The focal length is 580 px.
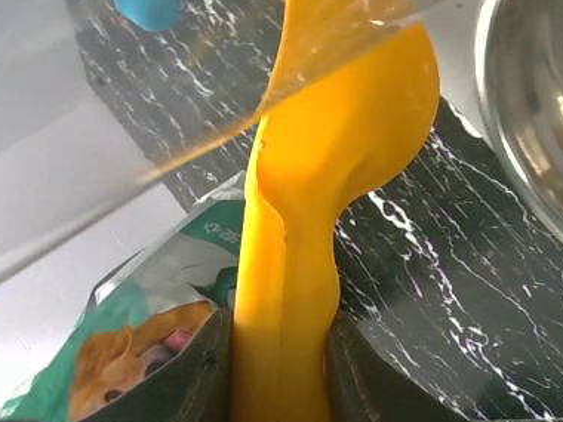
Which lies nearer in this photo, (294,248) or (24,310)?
(294,248)

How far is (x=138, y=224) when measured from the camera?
98.1 cm

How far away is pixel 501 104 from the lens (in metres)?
0.20

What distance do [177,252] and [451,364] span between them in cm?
23.7

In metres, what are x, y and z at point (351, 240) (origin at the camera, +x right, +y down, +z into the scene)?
(0.059, 0.025, 0.484)

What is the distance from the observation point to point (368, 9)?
0.14 meters

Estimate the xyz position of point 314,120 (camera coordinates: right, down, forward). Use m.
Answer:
(0.008, -0.020, 0.134)

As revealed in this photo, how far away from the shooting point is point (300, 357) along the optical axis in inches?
4.61

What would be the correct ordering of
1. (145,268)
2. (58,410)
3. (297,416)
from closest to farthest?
(297,416) → (58,410) → (145,268)

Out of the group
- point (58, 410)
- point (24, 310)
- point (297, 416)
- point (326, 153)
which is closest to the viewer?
point (297, 416)

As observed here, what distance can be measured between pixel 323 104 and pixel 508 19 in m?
0.08

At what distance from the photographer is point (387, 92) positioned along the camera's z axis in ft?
0.46

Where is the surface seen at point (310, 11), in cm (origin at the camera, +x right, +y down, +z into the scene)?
(0.7, -4.6, 13.6)

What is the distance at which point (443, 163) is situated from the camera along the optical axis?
0.32 m

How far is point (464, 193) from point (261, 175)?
22.0 cm

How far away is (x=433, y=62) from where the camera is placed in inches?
5.76

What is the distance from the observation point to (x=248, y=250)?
0.426ft

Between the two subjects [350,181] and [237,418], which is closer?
[237,418]

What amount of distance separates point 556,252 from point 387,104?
0.19 meters

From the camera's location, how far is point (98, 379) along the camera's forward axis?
35.1 centimetres

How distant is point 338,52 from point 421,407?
8.5 cm

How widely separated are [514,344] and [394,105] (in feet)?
0.92

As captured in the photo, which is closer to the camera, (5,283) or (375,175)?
(375,175)
